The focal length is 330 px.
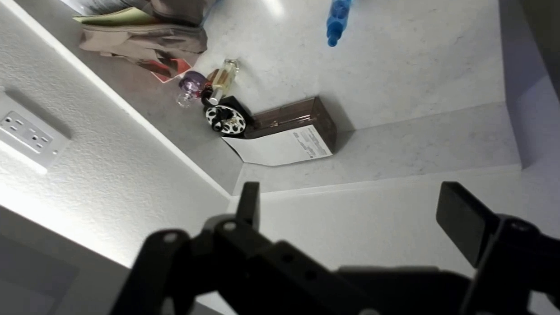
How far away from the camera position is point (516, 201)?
1.776ft

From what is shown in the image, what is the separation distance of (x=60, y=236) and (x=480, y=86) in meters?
0.69

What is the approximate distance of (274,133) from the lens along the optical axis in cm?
75.3

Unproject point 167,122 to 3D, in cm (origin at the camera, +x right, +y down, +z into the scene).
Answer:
(-24.7, -7.8, 73.2)

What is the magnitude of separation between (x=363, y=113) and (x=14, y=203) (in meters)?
0.65

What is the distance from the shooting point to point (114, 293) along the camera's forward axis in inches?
11.22

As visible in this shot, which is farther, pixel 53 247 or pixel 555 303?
pixel 53 247

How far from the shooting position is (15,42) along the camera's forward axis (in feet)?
1.71

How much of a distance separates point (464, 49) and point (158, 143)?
0.62 meters

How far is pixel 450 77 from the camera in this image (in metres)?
0.62

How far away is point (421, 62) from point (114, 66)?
57.9 cm

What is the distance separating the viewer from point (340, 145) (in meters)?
0.79

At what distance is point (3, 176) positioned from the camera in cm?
49.0

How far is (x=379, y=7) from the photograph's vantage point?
54.7cm

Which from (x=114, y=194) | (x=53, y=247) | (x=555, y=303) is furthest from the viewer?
(x=114, y=194)

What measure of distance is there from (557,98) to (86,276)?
0.78 metres

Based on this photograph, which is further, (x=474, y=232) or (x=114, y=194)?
(x=114, y=194)

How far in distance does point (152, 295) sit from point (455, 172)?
633 millimetres

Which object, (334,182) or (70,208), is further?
(334,182)

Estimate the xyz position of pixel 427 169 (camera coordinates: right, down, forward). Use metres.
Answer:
(0.285, 0.024, 0.638)

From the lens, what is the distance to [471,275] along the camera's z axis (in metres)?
0.51

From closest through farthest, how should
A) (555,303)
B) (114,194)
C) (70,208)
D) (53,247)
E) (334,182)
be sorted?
(555,303) < (53,247) < (70,208) < (114,194) < (334,182)

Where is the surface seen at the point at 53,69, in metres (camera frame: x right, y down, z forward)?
(-0.378, -0.148, 0.561)
